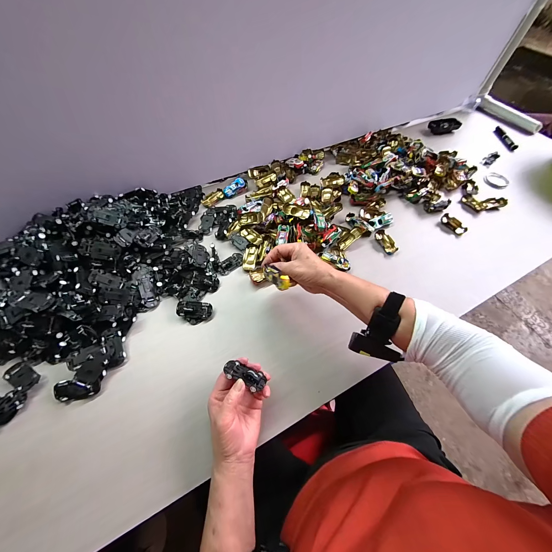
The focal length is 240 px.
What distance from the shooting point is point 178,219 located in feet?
1.819

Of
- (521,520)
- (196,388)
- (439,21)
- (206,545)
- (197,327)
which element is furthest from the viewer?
(439,21)

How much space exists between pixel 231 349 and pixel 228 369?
84 mm

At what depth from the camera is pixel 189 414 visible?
37.9cm

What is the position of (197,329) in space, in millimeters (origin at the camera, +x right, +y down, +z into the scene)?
(-148, 101, 444)

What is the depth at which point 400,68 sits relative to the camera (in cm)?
74.8

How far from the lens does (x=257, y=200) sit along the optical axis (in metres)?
0.591

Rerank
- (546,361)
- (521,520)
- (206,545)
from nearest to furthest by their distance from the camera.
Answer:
(521,520)
(206,545)
(546,361)

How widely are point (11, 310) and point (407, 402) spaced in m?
0.791

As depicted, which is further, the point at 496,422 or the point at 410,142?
the point at 410,142

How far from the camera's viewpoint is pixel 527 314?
128.8 cm

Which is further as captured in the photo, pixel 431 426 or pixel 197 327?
pixel 431 426

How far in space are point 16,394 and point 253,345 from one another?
1.226ft

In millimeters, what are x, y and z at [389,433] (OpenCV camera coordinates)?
(240, 332, 496)

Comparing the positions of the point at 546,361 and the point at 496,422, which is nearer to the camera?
the point at 496,422

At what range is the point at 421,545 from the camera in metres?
0.195

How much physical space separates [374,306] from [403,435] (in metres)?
0.346

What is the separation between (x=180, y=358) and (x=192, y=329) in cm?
5.3

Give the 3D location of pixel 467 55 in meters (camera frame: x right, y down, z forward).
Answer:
(0.611, -0.705, 0.753)

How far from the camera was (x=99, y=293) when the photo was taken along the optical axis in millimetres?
424

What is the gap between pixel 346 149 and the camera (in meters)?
0.727

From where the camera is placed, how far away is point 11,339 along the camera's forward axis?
1.258ft

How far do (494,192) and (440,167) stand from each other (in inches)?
6.93
